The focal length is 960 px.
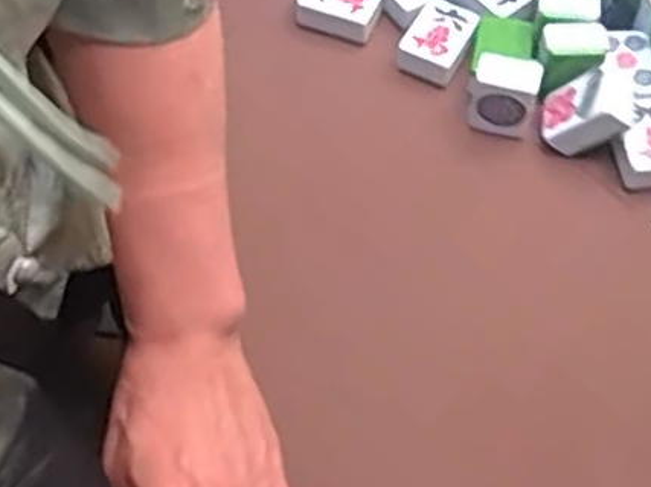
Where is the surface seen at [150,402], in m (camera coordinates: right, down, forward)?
(-0.082, 0.073, 0.460)

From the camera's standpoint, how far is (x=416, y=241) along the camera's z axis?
2.019ft

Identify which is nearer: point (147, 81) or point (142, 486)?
point (147, 81)

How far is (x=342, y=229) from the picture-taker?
2.035 ft

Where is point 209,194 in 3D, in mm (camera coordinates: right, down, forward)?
(-54, -24, 444)

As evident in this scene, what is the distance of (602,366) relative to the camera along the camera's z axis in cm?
58.8

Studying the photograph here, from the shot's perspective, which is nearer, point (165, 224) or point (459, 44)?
point (165, 224)

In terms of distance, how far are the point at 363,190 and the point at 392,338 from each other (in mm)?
95

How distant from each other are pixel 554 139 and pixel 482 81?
6.0cm

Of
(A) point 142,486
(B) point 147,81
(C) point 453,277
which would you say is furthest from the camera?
(C) point 453,277

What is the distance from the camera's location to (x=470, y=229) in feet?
2.002

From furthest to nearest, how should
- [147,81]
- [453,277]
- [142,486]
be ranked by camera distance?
1. [453,277]
2. [142,486]
3. [147,81]

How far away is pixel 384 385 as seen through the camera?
60.4 centimetres

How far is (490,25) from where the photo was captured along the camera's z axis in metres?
0.624

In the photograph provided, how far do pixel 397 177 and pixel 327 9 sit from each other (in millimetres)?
128

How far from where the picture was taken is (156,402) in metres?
0.459

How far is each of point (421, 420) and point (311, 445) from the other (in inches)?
2.67

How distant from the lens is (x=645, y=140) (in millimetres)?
585

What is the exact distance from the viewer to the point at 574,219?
60.2 centimetres

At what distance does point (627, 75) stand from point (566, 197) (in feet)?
0.298

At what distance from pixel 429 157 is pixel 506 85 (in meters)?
0.071

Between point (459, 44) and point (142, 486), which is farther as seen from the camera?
point (459, 44)

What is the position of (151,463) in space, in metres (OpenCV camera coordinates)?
(-0.080, 0.100, 0.455)
